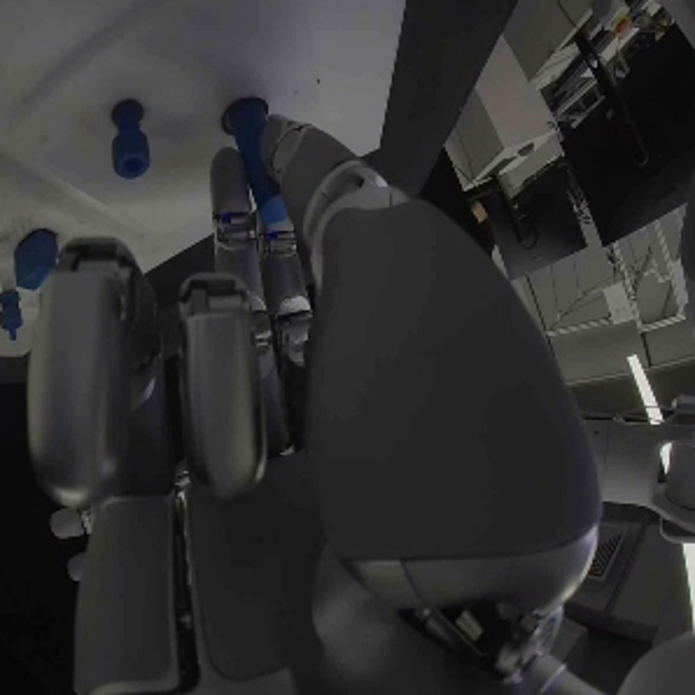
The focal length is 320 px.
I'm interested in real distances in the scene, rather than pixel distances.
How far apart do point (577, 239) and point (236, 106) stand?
5.533 feet

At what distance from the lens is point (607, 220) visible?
840 millimetres

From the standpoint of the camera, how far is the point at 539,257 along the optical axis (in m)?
1.494

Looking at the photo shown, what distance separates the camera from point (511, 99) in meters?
1.215

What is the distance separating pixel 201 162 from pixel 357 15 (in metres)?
0.094

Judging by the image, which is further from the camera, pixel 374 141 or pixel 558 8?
pixel 558 8

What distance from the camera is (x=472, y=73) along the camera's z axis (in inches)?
7.26

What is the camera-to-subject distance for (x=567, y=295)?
3.456 meters

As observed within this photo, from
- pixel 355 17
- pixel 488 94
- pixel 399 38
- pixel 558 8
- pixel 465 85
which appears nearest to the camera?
pixel 355 17

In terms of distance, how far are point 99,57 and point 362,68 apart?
0.407ft

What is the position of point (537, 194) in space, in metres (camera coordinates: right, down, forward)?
(1.021, -0.604, 1.397)

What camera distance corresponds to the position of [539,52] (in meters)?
0.687

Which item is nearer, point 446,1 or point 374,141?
point 446,1

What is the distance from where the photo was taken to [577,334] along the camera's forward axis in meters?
3.510

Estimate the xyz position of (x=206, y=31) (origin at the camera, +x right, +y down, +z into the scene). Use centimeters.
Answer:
(-4.7, -7.9, 7.3)

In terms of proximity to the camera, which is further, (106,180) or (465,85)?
(465,85)

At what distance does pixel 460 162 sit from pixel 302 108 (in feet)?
5.334

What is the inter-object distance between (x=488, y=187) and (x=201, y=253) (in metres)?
1.819

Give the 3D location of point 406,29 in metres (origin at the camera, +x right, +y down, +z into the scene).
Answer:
(0.031, -0.127, 0.122)

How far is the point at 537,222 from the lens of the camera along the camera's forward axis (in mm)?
1443

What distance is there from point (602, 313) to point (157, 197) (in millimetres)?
4353

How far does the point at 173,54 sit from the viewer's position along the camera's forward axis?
0.242 feet

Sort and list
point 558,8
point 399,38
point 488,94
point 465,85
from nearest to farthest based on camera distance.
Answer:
1. point 399,38
2. point 465,85
3. point 558,8
4. point 488,94
